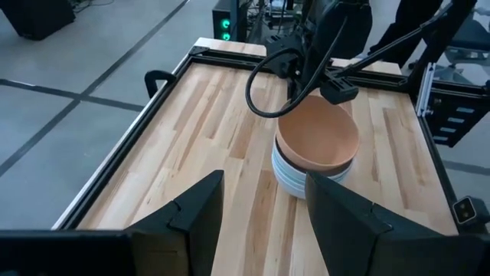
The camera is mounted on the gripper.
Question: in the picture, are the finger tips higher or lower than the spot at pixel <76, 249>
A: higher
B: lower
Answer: A

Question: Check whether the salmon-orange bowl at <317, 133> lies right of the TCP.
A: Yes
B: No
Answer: A

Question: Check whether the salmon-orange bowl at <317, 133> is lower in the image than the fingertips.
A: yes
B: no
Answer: B

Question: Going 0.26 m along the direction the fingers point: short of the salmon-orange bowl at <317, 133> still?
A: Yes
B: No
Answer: A

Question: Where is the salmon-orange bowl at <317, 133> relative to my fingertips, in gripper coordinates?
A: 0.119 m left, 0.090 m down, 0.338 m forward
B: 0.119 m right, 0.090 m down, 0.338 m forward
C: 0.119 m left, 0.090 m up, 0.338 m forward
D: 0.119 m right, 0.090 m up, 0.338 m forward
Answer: B

